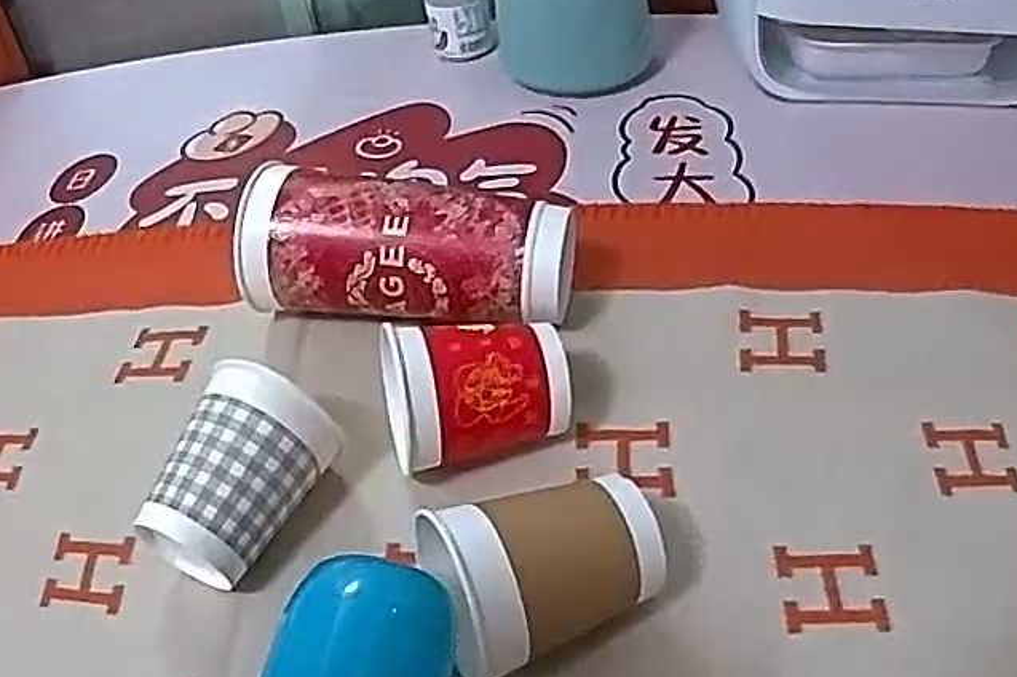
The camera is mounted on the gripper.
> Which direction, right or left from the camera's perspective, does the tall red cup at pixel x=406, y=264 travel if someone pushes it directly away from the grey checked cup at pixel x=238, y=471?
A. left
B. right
B.
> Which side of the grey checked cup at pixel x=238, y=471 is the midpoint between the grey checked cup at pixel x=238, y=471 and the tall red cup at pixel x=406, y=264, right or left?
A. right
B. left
A.
